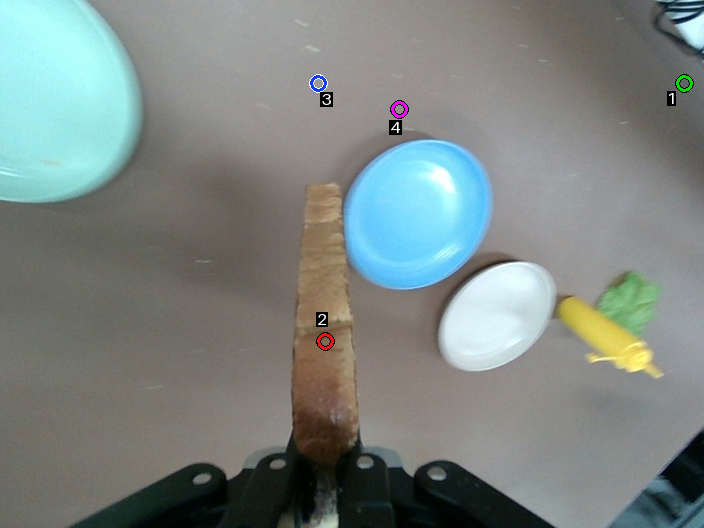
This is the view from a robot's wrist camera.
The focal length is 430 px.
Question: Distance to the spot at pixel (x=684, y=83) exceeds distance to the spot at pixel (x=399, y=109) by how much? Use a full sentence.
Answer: The depth gap between the spot at pixel (x=399, y=109) and the farther spot at pixel (x=684, y=83) is 10.5 cm.

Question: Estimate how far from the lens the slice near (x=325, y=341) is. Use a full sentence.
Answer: The distance between the lens and the slice near (x=325, y=341) is 12.4 cm.

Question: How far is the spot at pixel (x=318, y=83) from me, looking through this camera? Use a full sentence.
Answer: From the lens, the spot at pixel (x=318, y=83) is about 45.2 cm away.

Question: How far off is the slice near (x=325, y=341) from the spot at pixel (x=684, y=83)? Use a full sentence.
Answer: From the spot at pixel (x=684, y=83) to the slice near (x=325, y=341) it is 72.7 cm.

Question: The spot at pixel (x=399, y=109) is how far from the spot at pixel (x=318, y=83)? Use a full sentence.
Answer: The distance of the spot at pixel (x=318, y=83) from the spot at pixel (x=399, y=109) is about 10.1 cm.

